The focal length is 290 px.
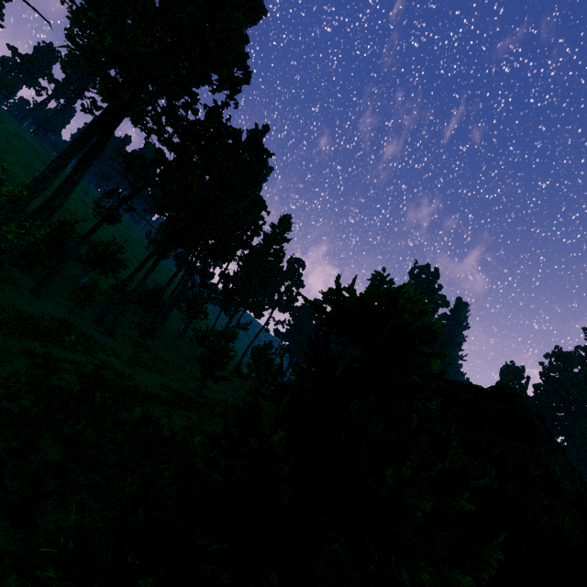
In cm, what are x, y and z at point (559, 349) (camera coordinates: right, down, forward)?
(6865, 1453, 7562)

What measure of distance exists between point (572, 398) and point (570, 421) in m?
5.44

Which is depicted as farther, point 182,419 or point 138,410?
point 182,419

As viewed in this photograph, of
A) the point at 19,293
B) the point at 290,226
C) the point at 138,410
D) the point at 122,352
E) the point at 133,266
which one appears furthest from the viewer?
the point at 133,266

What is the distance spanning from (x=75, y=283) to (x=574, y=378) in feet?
352

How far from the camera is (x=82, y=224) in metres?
58.2

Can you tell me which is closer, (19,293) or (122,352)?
(19,293)

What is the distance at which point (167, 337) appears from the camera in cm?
4584

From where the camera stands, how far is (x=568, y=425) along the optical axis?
68500 millimetres

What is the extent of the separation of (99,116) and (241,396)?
45.5 metres

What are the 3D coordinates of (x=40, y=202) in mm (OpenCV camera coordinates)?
(-44096, -15926, 51219)

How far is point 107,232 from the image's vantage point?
7044cm

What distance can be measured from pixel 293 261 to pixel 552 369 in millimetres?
71290

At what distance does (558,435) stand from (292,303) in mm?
77000

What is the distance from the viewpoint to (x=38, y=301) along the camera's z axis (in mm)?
21125

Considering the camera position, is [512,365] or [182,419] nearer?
[182,419]

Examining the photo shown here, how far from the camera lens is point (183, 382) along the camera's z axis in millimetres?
30688

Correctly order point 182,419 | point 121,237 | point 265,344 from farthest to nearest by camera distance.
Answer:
point 121,237, point 265,344, point 182,419

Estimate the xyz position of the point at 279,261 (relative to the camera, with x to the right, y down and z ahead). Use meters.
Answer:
(-3.04, -6.77, 62.75)

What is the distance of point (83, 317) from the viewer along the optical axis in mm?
31000

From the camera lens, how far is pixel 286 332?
249 feet

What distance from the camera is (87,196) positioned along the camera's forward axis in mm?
78812

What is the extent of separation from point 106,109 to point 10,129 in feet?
165
